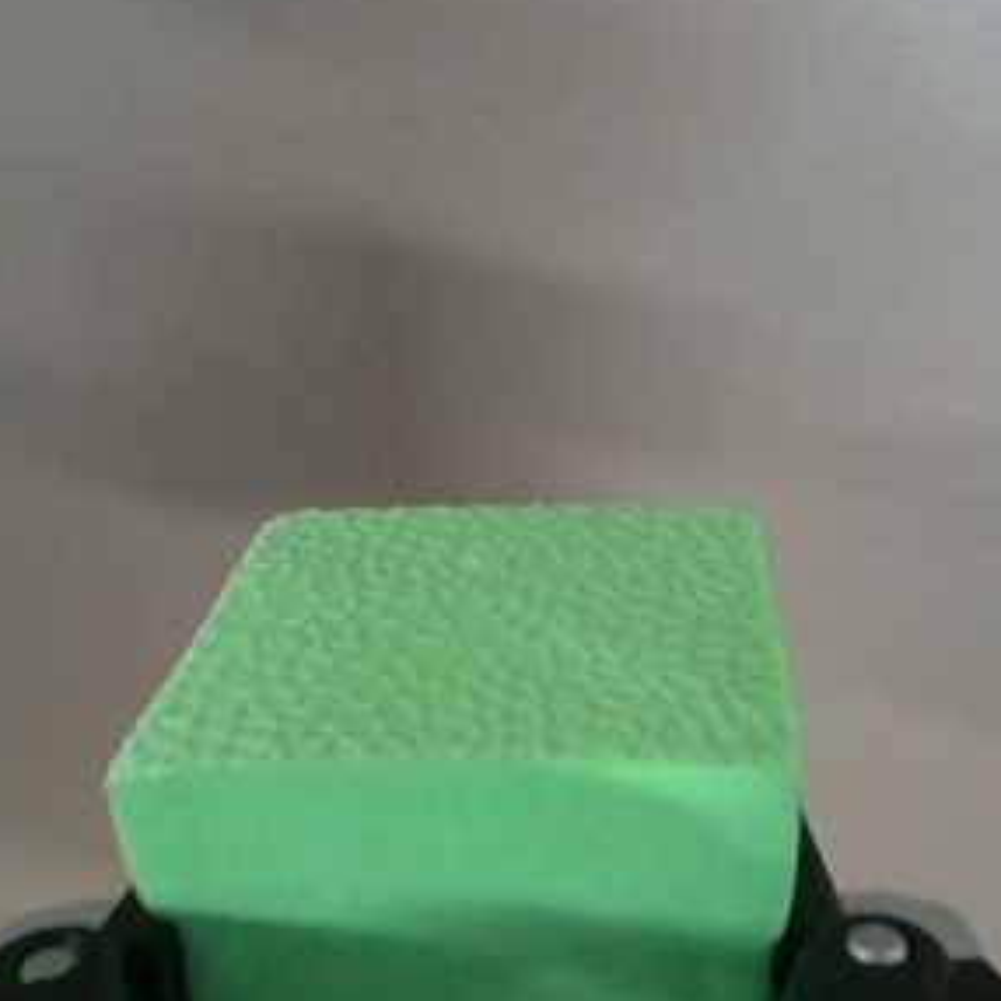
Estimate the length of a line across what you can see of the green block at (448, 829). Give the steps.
Physical span ≈ 5.8 cm
Edge pixels: (117, 829), (796, 829)
Span in pixels = 796 - 117 = 679 px
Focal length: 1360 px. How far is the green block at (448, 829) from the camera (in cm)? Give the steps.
Distance = focal length · physical span / span in pixels = 1360 · 5.8 / 679 = 11.6 cm
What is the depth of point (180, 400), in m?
0.301
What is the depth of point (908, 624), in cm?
30.1
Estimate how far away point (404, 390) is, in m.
0.295
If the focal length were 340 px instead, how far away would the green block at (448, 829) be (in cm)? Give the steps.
Distance = focal length · physical span / span in pixels = 340 · 5.8 / 679 = 2.9 cm
